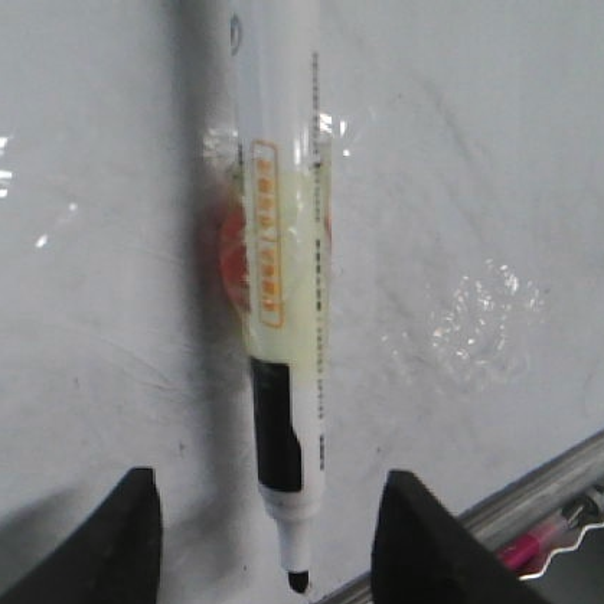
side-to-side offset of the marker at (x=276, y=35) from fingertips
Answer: 0.1 cm right
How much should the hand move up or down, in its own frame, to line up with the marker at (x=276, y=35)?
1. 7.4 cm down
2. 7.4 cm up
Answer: 2
